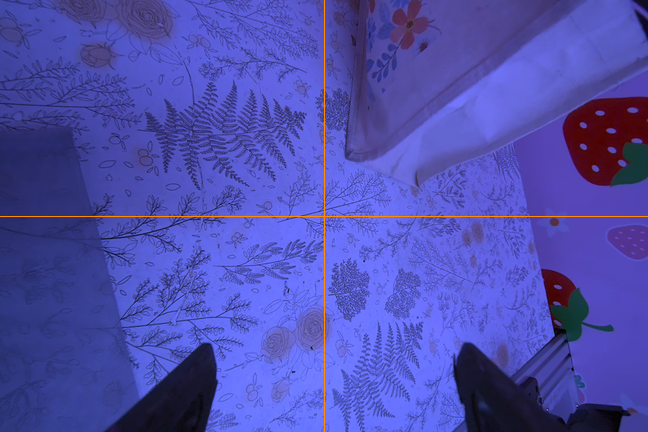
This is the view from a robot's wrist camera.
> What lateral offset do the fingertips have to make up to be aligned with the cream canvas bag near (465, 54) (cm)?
For the fingers to line up with the cream canvas bag near (465, 54), the hand should shift 10.6 centimetres to the right.
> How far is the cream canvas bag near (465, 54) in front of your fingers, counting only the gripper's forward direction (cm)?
The forward offset of the cream canvas bag near (465, 54) from the gripper's fingertips along the approach axis is 19.4 centimetres.
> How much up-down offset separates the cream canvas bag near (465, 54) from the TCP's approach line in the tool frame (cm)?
The tool-frame vertical offset from the gripper line to the cream canvas bag near (465, 54) comes out to 8.8 centimetres up.
